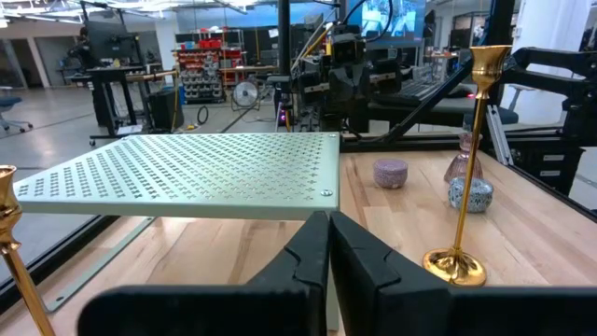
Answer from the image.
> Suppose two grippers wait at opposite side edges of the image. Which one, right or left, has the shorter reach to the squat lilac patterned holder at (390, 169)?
Right.
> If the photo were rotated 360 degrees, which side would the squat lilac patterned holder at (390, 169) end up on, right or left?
Right.
